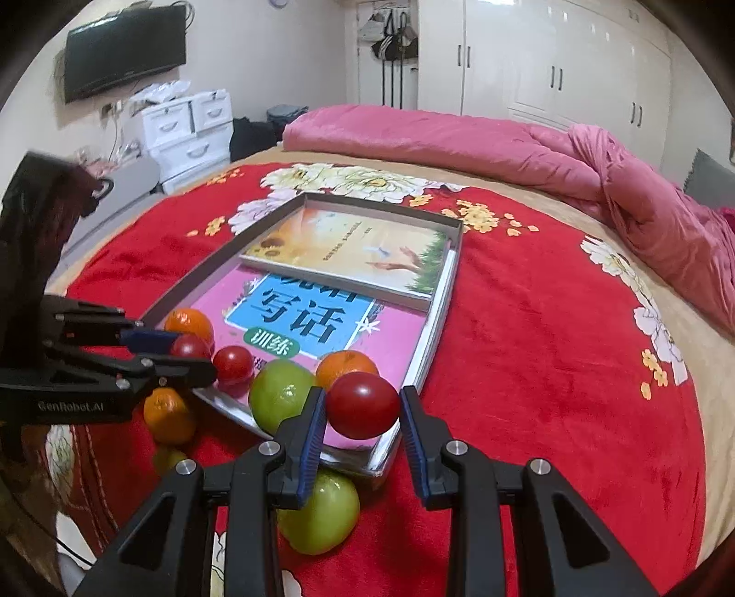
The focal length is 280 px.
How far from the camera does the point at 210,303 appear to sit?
24.1 cm

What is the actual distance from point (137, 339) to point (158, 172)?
129.8cm

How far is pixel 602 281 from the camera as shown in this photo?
0.251 m

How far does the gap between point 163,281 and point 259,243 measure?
14.0 centimetres

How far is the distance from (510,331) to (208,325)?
0.242 metres

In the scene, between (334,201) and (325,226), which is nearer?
(325,226)

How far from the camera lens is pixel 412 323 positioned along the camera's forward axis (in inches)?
8.98

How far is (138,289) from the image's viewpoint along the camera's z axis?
0.271 meters

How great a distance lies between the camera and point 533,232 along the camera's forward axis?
0.325m

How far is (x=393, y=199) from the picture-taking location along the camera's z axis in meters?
0.395

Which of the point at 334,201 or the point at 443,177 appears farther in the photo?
the point at 443,177

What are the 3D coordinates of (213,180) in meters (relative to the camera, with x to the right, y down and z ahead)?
(-0.340, -0.318, 0.512)

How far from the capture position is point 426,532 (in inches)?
4.55

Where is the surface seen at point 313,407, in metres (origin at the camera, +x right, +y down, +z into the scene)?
(-0.019, 0.032, 0.101)

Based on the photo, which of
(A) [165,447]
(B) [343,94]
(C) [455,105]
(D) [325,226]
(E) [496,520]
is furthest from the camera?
(B) [343,94]

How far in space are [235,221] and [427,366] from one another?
1.080 feet

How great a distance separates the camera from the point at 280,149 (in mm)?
785
